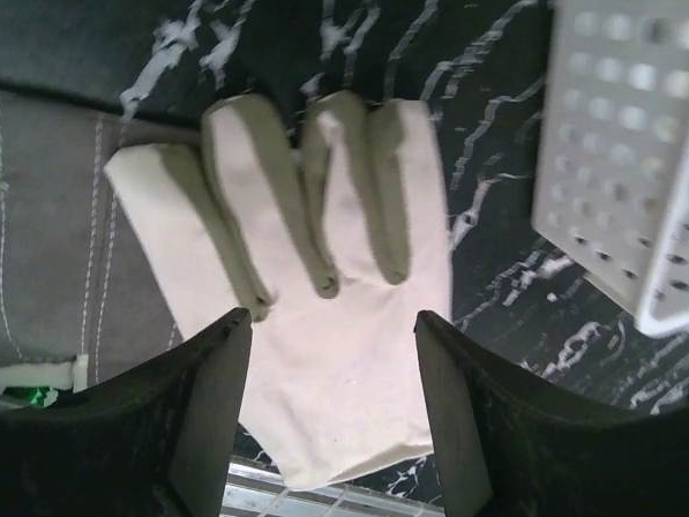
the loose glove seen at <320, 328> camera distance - 21.4 cm
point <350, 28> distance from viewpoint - 17.6 cm
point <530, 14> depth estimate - 19.5 cm
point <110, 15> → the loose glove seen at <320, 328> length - 14.8 cm
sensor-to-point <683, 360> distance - 38.8 cm
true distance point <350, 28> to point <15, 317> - 17.9 cm
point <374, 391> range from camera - 27.0 cm
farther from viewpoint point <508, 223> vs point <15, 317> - Point <508, 223>
